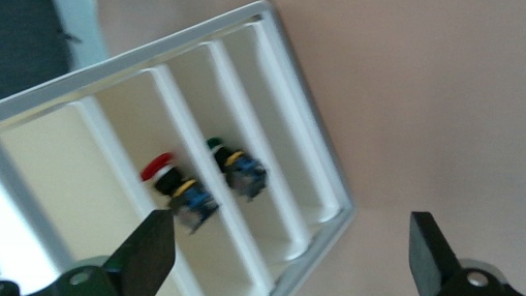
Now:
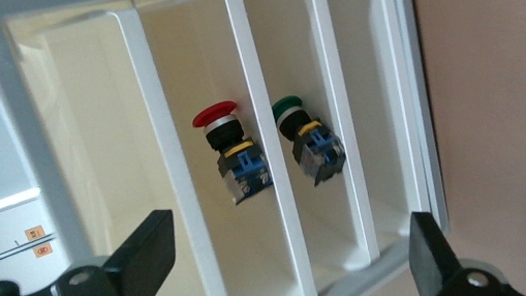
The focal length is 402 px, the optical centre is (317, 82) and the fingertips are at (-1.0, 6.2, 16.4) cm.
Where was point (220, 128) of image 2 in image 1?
[166, 176]
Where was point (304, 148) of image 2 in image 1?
[234, 174]
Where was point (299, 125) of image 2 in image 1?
[224, 158]
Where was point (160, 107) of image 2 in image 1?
[126, 165]
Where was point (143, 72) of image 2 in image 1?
[109, 142]
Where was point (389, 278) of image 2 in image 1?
[323, 255]
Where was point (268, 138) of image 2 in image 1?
[208, 171]
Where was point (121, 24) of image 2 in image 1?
[84, 108]
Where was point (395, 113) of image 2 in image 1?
[295, 130]
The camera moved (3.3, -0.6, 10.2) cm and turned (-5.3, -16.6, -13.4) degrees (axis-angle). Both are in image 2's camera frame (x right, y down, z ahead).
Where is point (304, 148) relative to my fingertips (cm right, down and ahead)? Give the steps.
Match in image 1: (234, 174)
Lens distortion: small
Without the rotation = (234, 174) rotated by (5.3, 16.6, 13.4) degrees = (337, 127)
Shift in x = 337 - 304 = 33 px
Pixels from centre = 337 - 317 = 20 px
Depth = (focal length * move right - pixels from centre * move ahead) / shift = (402 * 3.3 - 20 * 10.2) / 33 = (1326.6 - 204) / 33 = 1122.6 / 33 = 34.0 cm
Right of the camera = (x - centre x) * depth / focal length = (304 - 317) * 34.0 / 402 = -1.1 cm
Down from the camera = (y - centre y) * depth / focal length = (148 - 82) * 34.0 / 402 = 5.6 cm
Offset = (right, down, depth) - fingertips = (-1.1, 5.6, 34.0) - (-1.0, 6.2, 16.4) = (-0.1, -0.6, 17.6) cm
If I closed now, would that point be between the fingertips? no
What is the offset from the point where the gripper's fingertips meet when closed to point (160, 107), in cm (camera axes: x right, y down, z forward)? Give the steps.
Match in image 1: (126, 165)
Lens distortion: small
Without the rotation = (126, 165) rotated by (5.3, 16.6, 13.4) degrees = (247, 92)
Shift in x = 247 - 160 = 87 px
Pixels from centre = 247 - 317 = -70 px
Depth = (focal length * move right - pixels from centre * move ahead) / shift = (402 * 3.3 - (-70) * 10.2) / 87 = (1326.6 - (-714)) / 87 = 2040.6 / 87 = 23.5 cm
Right of the camera = (x - centre x) * depth / focal length = (160 - 317) * 23.5 / 402 = -9.2 cm
Down from the camera = (y - centre y) * depth / focal length = (107 - 82) * 23.5 / 402 = 1.5 cm
Offset = (right, down, depth) - fingertips = (-9.2, 1.5, 23.5) - (-1.0, 6.2, 16.4) = (-8.2, -4.7, 7.1) cm
If I closed now, would that point be between the fingertips? no
